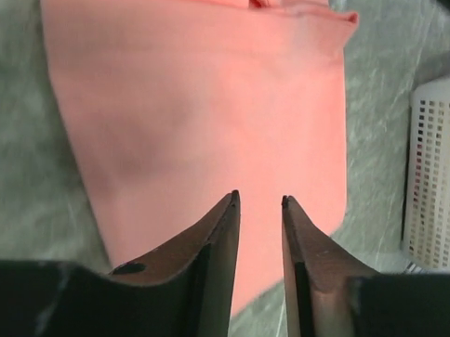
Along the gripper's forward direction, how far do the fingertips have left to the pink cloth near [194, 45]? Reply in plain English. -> Along the gripper's pointing direction, the pink cloth lies ahead of the fingertips by 9.4 centimetres.
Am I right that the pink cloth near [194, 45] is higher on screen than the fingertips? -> Yes.
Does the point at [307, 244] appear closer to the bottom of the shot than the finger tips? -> Yes.
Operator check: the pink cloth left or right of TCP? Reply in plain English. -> In this image, the pink cloth sits on the gripper's left.
